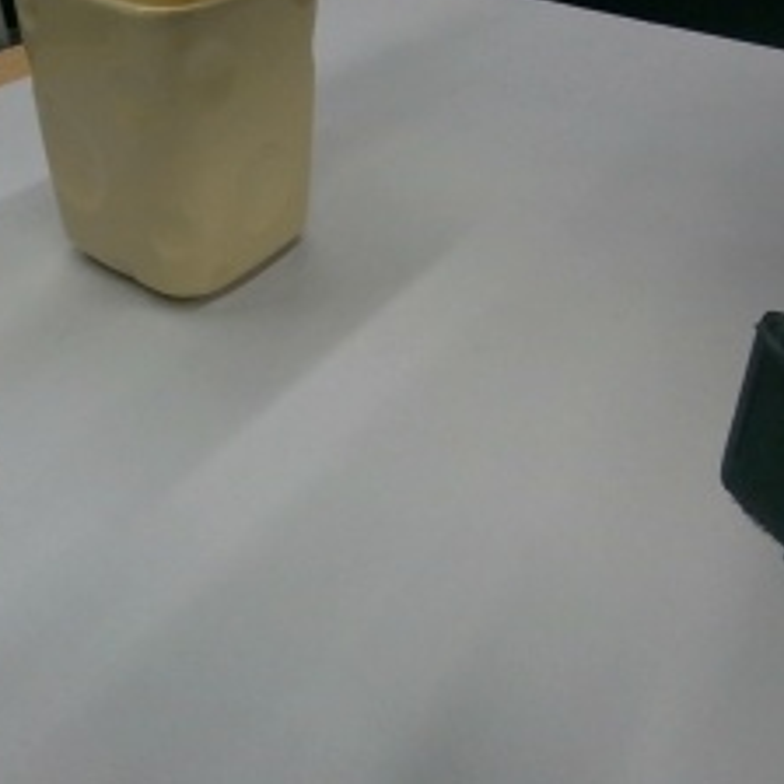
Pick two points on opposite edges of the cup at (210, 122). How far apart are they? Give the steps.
True size ≈ 9.9 cm
Edges: (40, 122), (313, 122)
Size in the image = 313 - 40 = 273 px
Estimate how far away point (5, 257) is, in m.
0.316
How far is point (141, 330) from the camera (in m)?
0.281
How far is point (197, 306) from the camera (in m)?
0.292
